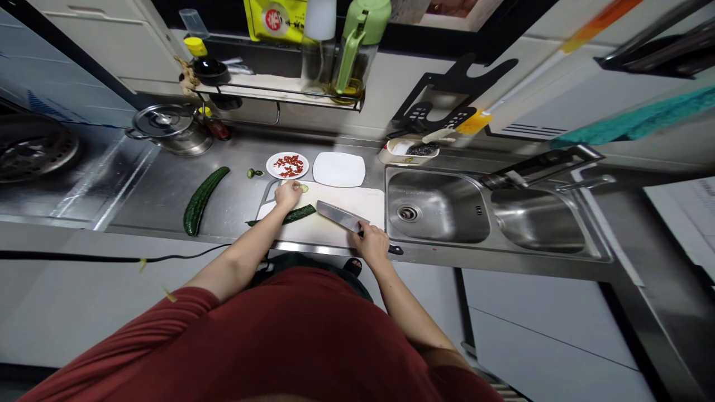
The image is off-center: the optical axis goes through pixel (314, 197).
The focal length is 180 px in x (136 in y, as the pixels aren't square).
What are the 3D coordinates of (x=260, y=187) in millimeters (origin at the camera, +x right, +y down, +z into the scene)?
(-181, -46, 595)

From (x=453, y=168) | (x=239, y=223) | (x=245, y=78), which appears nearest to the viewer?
(x=245, y=78)

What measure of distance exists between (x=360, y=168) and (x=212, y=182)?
1.622 feet

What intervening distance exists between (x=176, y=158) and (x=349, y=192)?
0.632 m

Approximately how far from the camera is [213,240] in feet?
1.733

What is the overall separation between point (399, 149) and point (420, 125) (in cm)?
13.7

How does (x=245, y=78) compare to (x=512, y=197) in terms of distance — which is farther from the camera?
(x=512, y=197)

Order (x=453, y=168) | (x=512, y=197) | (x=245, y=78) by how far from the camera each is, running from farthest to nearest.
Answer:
(x=512, y=197), (x=453, y=168), (x=245, y=78)

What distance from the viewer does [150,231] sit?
0.518 meters

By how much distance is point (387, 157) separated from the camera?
0.634 m

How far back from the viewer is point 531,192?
72.1 centimetres

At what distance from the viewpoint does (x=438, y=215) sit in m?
0.782

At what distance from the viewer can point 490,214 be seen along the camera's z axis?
63.0 cm

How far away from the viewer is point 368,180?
624 mm

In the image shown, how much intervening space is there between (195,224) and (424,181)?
0.913 metres

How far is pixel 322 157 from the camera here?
62.3cm

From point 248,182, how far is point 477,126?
0.718m

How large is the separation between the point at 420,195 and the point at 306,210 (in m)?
0.596

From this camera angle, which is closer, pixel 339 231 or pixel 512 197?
pixel 339 231

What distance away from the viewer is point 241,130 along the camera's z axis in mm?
698

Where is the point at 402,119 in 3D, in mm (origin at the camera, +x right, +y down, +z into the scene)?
(247, -289, 496)

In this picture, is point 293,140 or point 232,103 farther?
point 293,140

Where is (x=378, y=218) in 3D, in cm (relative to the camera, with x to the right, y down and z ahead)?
(20.0, 8.9, 55.4)
